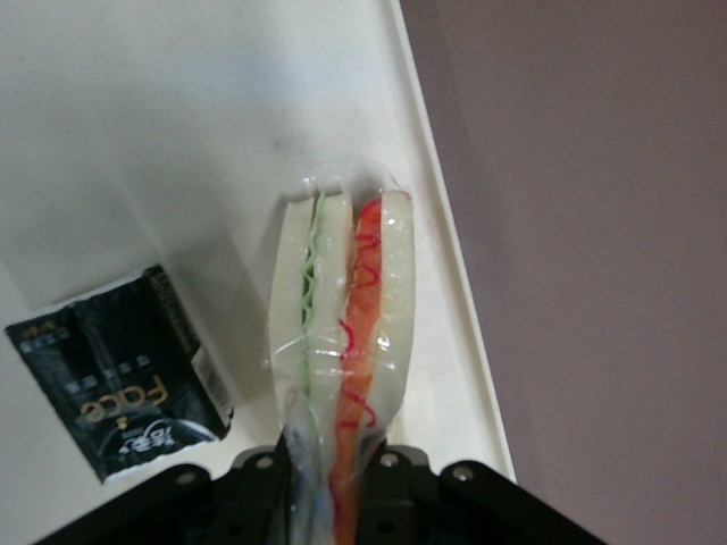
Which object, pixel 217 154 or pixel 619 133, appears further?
pixel 619 133

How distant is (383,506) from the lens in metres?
0.084

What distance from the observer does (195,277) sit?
185 millimetres

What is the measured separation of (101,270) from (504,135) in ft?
0.595

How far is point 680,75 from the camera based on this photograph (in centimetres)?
20.0

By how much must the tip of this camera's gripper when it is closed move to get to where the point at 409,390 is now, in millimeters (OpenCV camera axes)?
(30, 3, 57)

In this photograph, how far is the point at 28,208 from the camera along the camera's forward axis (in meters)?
0.170

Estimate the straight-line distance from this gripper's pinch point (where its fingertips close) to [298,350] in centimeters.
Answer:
3.4

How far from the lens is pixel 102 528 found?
86 mm

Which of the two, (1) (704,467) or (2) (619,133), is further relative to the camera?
(1) (704,467)

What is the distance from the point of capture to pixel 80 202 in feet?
0.566

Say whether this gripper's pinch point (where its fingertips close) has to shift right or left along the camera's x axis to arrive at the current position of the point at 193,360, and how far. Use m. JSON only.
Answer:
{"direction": "left", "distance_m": 0.059}

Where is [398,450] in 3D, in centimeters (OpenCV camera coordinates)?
(0.8, 4.6, 11.4)

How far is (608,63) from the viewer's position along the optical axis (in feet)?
0.634

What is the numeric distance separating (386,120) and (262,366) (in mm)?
121

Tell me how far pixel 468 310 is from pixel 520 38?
121 millimetres

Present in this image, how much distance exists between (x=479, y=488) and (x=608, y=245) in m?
0.161

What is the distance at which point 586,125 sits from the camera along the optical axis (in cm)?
19.8

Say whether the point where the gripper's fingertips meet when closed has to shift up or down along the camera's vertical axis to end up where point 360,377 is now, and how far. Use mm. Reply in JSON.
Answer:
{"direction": "up", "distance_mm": 21}

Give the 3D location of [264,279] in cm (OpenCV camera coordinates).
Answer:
(-4.5, 0.3, 19.0)

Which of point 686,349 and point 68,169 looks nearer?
point 68,169

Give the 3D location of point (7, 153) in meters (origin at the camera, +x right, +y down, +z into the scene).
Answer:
(-0.138, -0.046, 0.166)

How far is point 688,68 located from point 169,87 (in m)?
0.228

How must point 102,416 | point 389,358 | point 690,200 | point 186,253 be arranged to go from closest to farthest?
1. point 389,358
2. point 102,416
3. point 186,253
4. point 690,200

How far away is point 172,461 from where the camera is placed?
199mm

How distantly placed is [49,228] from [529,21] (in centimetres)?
21.6

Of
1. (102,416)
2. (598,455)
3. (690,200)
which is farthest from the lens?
(598,455)
